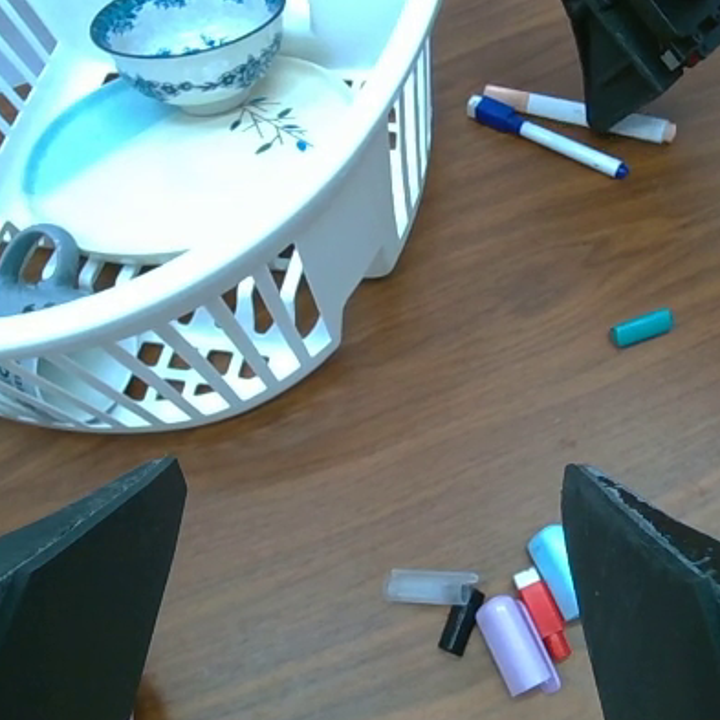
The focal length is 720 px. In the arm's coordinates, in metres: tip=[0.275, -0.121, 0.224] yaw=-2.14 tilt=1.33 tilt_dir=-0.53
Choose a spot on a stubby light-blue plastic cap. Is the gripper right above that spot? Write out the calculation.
Stubby light-blue plastic cap: pixel (546, 548)
Going straight down, the gripper lands at: (455, 618)
Error right in the image: about 0.043 m
Error up in the image: about 0.029 m
Image right, in the arm's axes = (cos(yaw), sin(yaw)) = (cos(-2.14), sin(-2.14)) = (-0.539, -0.842)
Image up, in the arm's axes = (-sin(yaw), cos(yaw)) = (0.842, -0.539)
Move = error right * image right + error up * image up = 0.043 * (-0.539, -0.842) + 0.029 * (0.842, -0.539) = (0.001, -0.052) m
New position = tip + move = (0.275, -0.121) + (0.001, -0.052) = (0.276, -0.173) m
Distance to move = sqrt(0.001^2 + (-0.052)^2) = 0.052 m
Lined up (within 0.02 m)? 0.052 >= 0.02, so no
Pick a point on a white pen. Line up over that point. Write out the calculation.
White pen: pixel (484, 109)
Going straight down, the gripper lands at: (455, 618)
Error right in the image: about 0.030 m
Error up in the image: about 0.304 m
Image right, in the arm's axes = (cos(yaw), sin(yaw)) = (cos(-2.14), sin(-2.14)) = (-0.539, -0.842)
Image up, in the arm's axes = (-sin(yaw), cos(yaw)) = (0.842, -0.539)
Move = error right * image right + error up * image up = 0.030 * (-0.539, -0.842) + 0.304 * (0.842, -0.539) = (0.240, -0.189) m
New position = tip + move = (0.275, -0.121) + (0.240, -0.189) = (0.515, -0.310) m
Distance to move = sqrt(0.240^2 + (-0.189)^2) = 0.305 m
Lined up before the move (within 0.02 m)? 0.305 >= 0.02, so no
